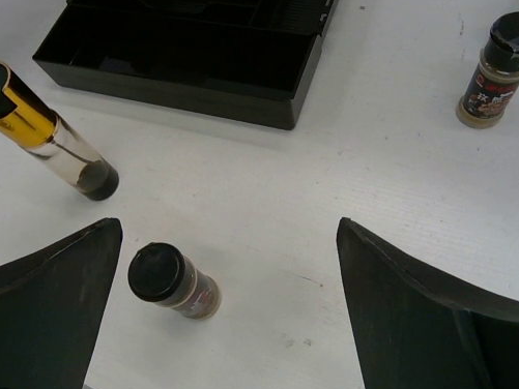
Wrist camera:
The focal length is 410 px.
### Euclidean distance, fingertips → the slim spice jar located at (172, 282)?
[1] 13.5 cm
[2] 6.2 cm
[1] 13.5 cm

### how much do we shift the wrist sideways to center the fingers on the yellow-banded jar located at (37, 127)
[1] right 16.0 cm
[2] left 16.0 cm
[2] left 16.0 cm

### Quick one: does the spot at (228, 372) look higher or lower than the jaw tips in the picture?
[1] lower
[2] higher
[1] lower

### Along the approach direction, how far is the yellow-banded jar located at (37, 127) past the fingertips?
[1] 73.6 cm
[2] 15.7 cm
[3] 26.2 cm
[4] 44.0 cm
[2] 15.7 cm

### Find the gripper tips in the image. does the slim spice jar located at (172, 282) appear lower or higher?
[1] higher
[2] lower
[2] lower

